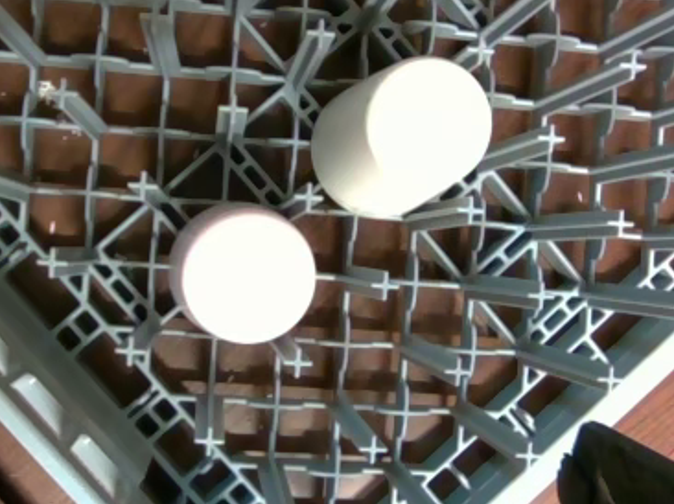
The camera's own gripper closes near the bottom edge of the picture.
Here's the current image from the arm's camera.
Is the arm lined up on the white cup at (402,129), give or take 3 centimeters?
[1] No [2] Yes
[1] No
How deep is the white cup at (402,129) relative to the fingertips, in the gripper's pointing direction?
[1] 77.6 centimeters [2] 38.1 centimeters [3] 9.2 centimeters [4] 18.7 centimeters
[4] 18.7 centimeters
